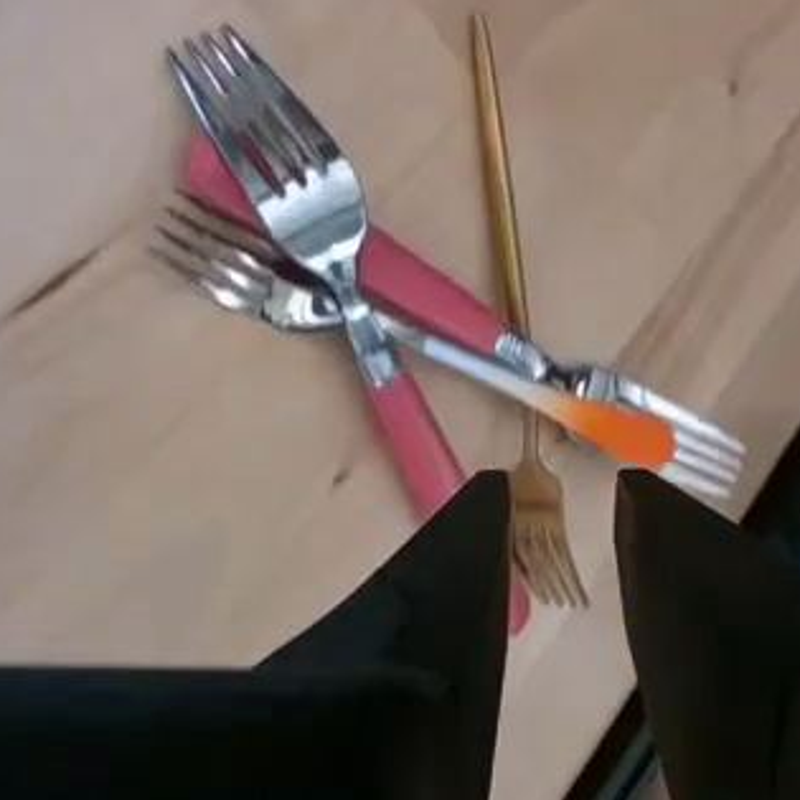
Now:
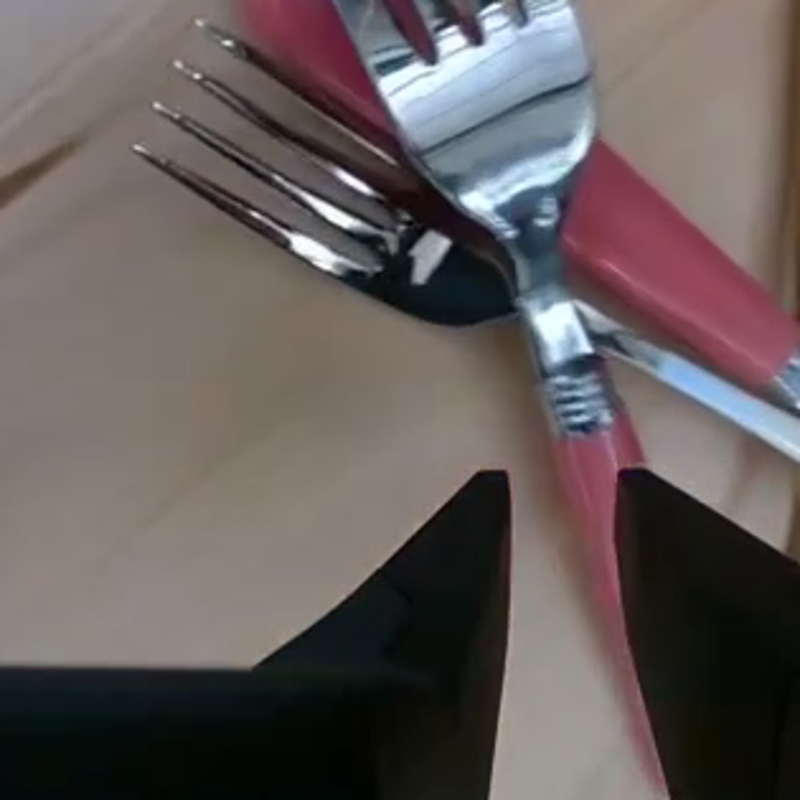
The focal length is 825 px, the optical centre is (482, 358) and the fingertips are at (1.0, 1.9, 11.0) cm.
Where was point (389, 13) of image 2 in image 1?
[259, 172]
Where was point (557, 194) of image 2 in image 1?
[355, 257]
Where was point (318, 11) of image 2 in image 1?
[228, 175]
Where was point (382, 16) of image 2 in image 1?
[259, 177]
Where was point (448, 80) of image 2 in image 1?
[292, 205]
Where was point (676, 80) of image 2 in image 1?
[416, 197]
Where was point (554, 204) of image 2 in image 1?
[354, 262]
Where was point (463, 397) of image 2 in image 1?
[317, 372]
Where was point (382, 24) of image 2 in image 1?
[259, 180]
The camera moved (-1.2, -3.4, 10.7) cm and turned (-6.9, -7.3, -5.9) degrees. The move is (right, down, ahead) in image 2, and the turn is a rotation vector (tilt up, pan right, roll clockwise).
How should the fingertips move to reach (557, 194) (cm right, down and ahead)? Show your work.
Same point in image 1: (355, 257)
Lens distortion: small
Without the rotation = (355, 257) rotated by (6.9, 7.3, 5.9) degrees = (476, 148)
Parallax in x = 476 - 557 = -81 px
Pixels from centre = 476 - 482 = -6 px
Depth = (focal length · move right - pixels from centre · move ahead) / parallax = (825 · (-1.2) - (-6) · 10.7) / (-81) = (-990 - (-64.2)) / (-81) = -925.8 / (-81) = 11.4 cm
Right of the camera = (x - centre x) · depth / focal length = (557 - 482) · 11.4 / 825 = 1.0 cm
Down from the camera = (y - centre y) · depth / focal length = (194 - 358) · 11.4 / 825 = -2.3 cm
From the fingertips = (right, down, depth) - fingertips = (1.0, -2.3, 11.4) - (1.0, 1.9, 11.0) = (0.0, -4.2, 0.4) cm
Between the fingers? no
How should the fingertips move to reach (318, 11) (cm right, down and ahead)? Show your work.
Same point in image 1: (228, 175)
Lens distortion: small
Without the rotation = (228, 175) rotated by (6.9, 7.3, 5.9) degrees = (357, 54)
Parallax in y = 54 - 11 = 43 px
Pixels from centre = 54 - 358 = -304 px
Depth = (focal length · move down - pixels from centre · move ahead) / parallax = (825 · (-3.4) - (-304) · 10.7) / 43 = (-2805 - (-3252.8)) / 43 = 447.8 / 43 = 10.4 cm
Right of the camera = (x - centre x) · depth / focal length = (318 - 482) · 10.4 / 825 = -2.1 cm
Down from the camera = (y - centre y) · depth / focal length = (11 - 358) · 10.4 / 825 = -4.4 cm
From the fingertips = (right, down, depth) - fingertips = (-2.1, -4.4, 10.4) - (1.0, 1.9, 11.0) = (-3.1, -6.3, -0.6) cm
Between the fingers? no
